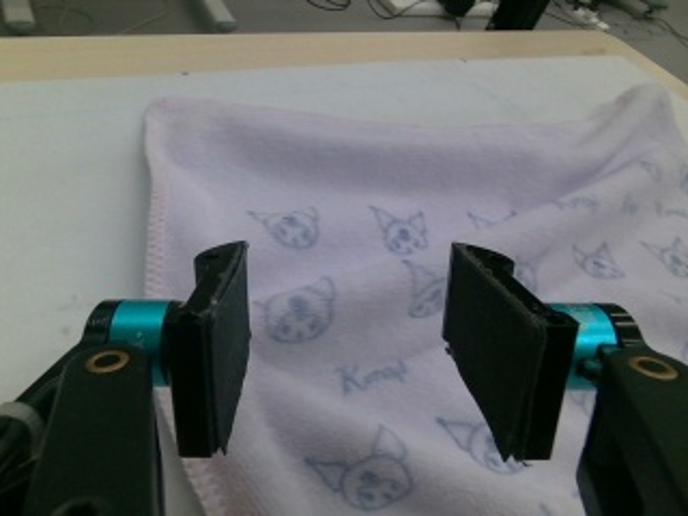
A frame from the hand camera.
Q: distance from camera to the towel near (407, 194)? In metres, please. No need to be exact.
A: Around 0.22 m.
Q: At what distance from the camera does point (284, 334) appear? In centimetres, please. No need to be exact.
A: Maybe 15 cm.
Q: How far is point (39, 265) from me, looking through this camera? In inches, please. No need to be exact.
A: Looks like 6 in.
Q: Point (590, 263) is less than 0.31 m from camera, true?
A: yes
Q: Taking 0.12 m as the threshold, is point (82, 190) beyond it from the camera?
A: yes
